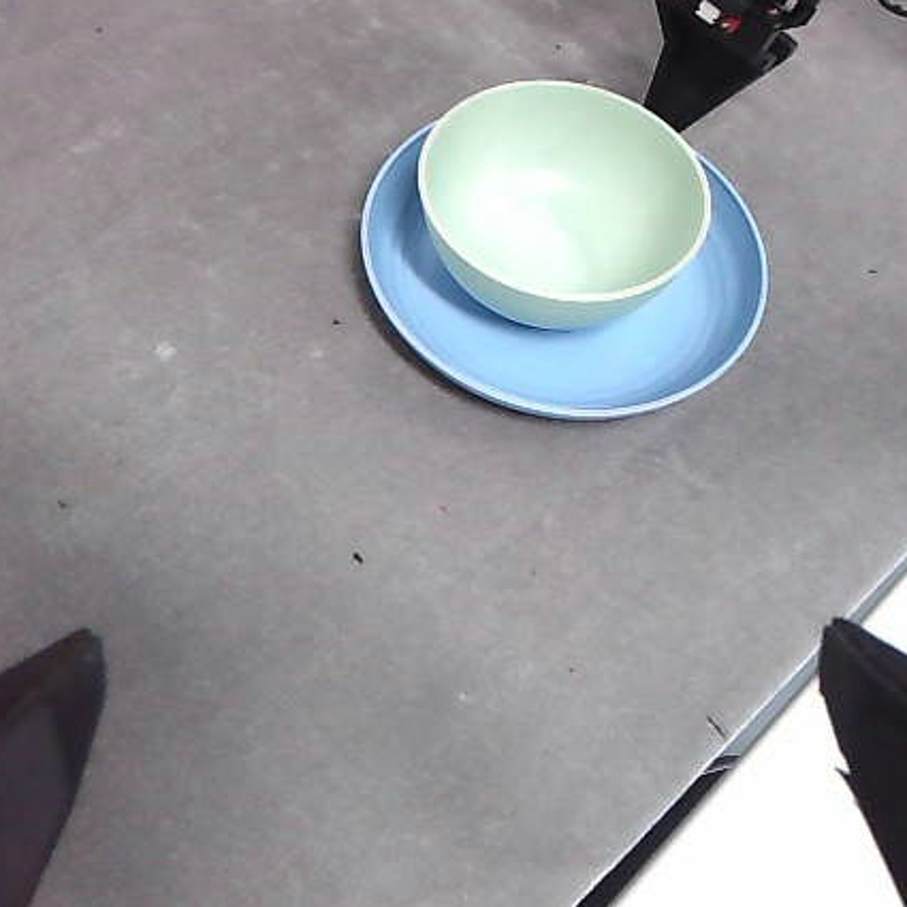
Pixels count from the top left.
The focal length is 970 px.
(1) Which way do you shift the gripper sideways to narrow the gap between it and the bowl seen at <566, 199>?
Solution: right
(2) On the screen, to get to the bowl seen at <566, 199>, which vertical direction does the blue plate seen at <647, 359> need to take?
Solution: up
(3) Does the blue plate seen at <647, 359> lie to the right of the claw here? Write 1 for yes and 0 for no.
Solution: 1
